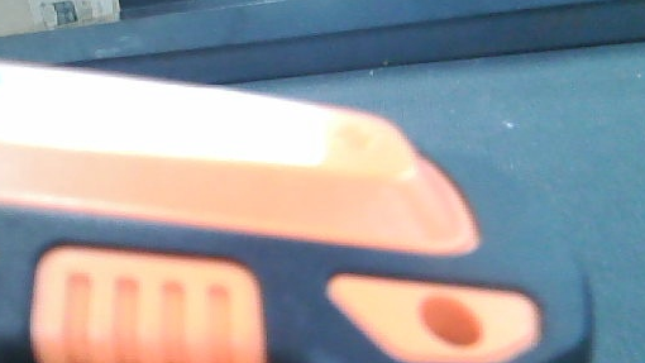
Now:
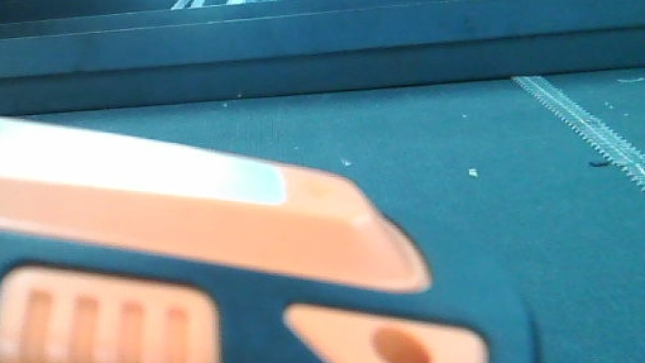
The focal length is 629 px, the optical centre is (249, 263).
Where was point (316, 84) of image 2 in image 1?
[468, 48]
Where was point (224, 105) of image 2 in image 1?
[371, 73]
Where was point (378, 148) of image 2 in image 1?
[543, 110]
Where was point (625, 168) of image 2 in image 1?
out of view
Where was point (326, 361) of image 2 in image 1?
moved
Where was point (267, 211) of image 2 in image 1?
moved
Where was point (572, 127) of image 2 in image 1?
out of view
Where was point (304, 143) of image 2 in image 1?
[459, 107]
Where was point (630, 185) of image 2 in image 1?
out of view
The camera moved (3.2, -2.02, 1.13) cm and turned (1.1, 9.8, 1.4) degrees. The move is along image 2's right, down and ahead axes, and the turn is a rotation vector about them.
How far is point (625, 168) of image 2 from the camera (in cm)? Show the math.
Match in image 1: out of view, so can't triangulate
Depth ~ 45.9 cm
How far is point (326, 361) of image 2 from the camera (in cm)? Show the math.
Match in image 1: it moved, so can't triangulate
Depth ~ 6.4 cm
